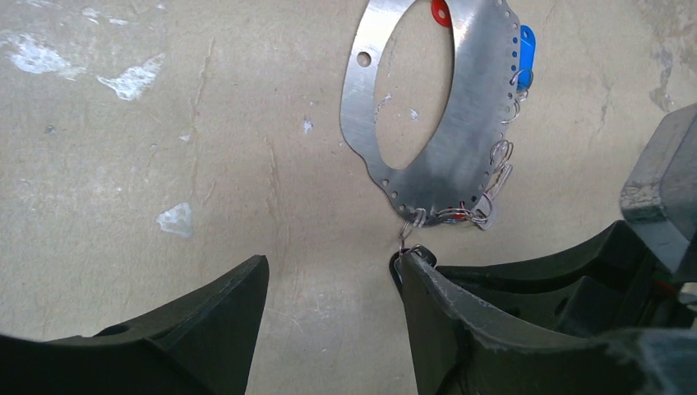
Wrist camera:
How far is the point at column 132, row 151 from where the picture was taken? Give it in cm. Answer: 16.7 cm.
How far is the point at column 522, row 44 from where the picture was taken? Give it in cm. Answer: 25.2 cm.
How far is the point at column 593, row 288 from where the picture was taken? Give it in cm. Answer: 11.5 cm.
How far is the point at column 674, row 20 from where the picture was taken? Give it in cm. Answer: 32.9 cm.
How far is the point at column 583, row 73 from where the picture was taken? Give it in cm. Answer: 28.4 cm.
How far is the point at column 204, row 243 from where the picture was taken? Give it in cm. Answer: 18.1 cm.
